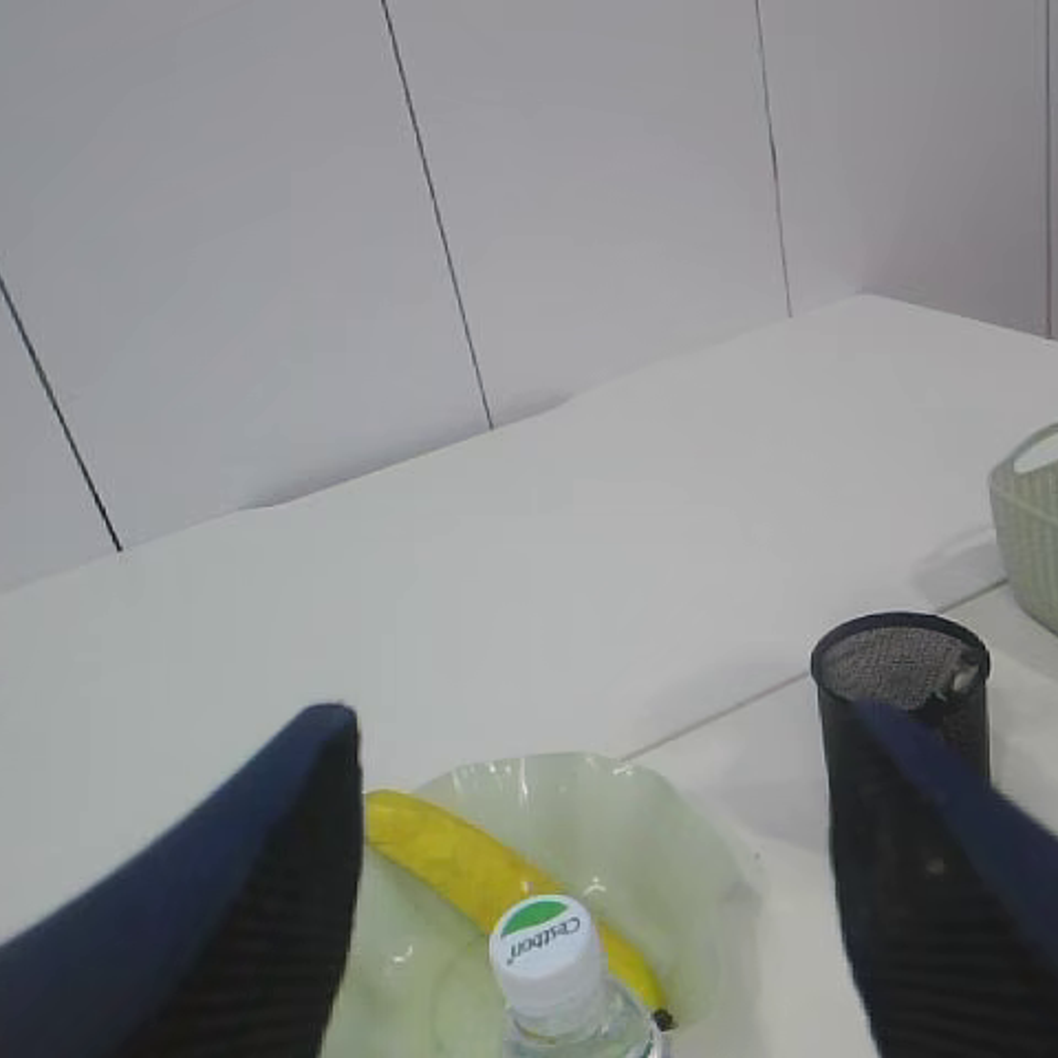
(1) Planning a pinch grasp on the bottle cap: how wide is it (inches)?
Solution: 1.2
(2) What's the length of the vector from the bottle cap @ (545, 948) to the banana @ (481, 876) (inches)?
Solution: 8.8
